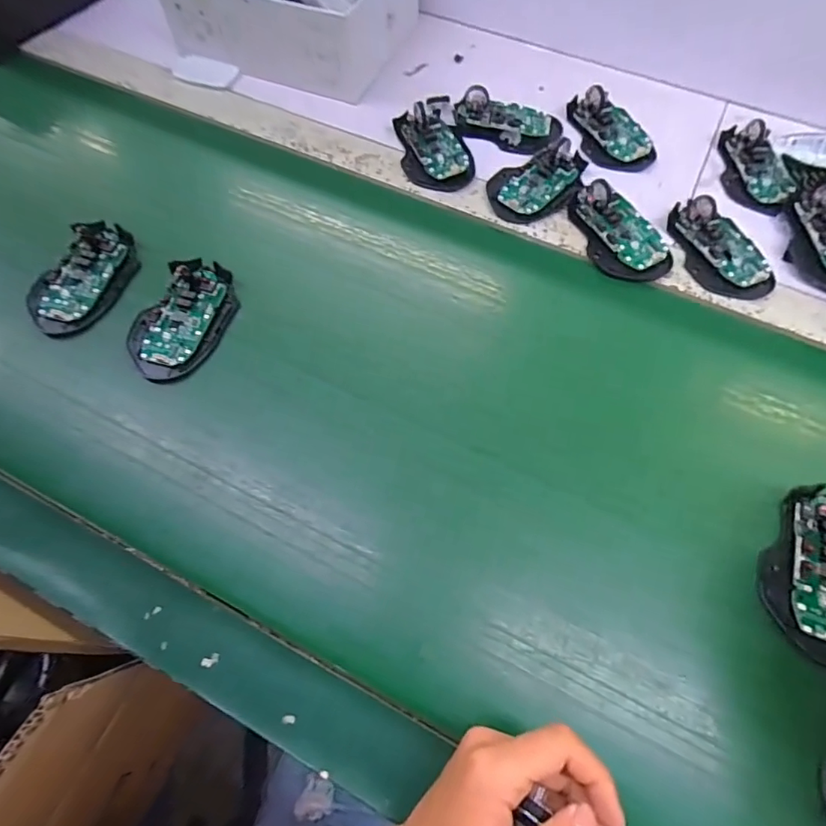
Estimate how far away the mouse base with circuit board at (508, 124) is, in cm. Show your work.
Edges: (455, 103), (549, 143)
Actual size ≈ 10.9 cm
Apparent size = √((549 - 455)² + (143 - 103)²) = 102 px
Focal length ≈ 500 px
Distance = focal length × actual size / apparent size = 500 × 10.9 / 102 = 53.4 cm
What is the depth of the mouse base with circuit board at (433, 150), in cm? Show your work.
Edges: (413, 103), (464, 187)
Actual size ≈ 10.1 cm
Apparent size = √((464 - 413)² + (187 - 103)²) = 98 px
Distance = focal length × actual size / apparent size = 500 × 10.1 / 98 = 51.5 cm
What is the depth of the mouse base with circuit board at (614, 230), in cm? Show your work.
Edges: (574, 195), (659, 278)
Actual size ≈ 11.1 cm
Apparent size = √((659 - 574)² + (278 - 195)²) = 119 px
Distance = focal length × actual size / apparent size = 500 × 11.1 / 119 = 46.6 cm
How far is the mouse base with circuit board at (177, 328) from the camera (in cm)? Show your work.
Edges: (218, 263), (146, 380)
Actual size ≈ 11.7 cm
Apparent size = √((218 - 146)² + (380 - 263)²) = 137 px
Distance = focal length × actual size / apparent size = 500 × 11.7 / 137 = 42.7 cm
